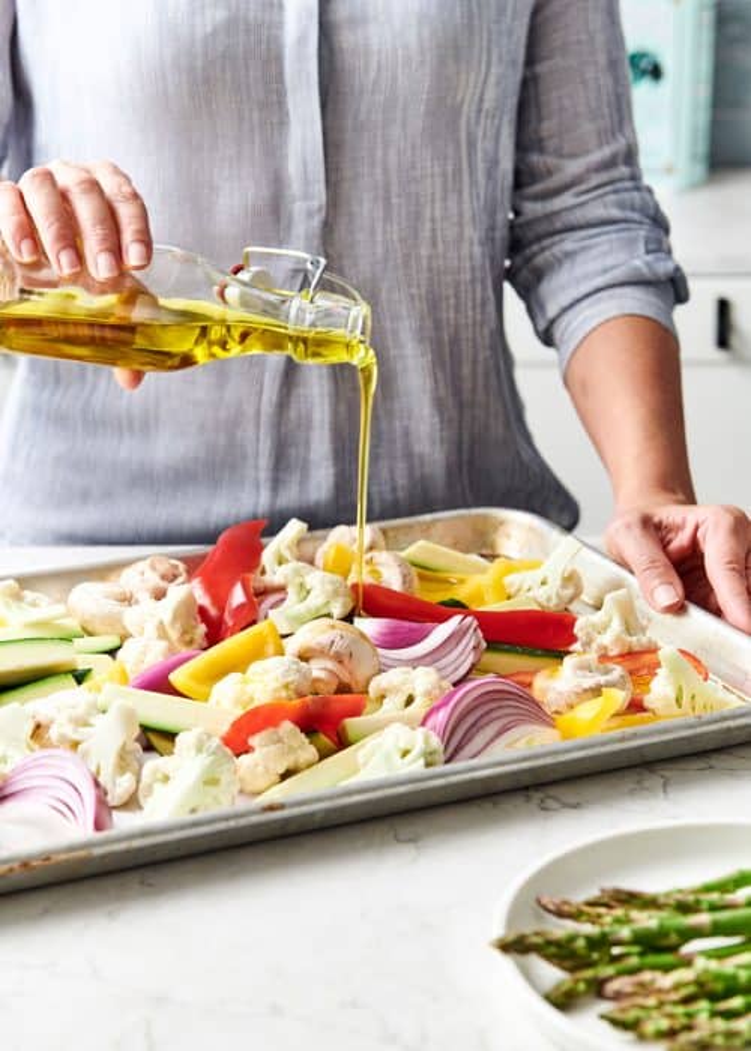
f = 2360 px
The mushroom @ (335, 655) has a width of 4.0 centimeters.
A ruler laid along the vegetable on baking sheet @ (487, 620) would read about 10.3 centimeters.
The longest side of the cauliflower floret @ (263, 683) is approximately 4.6 centimeters.
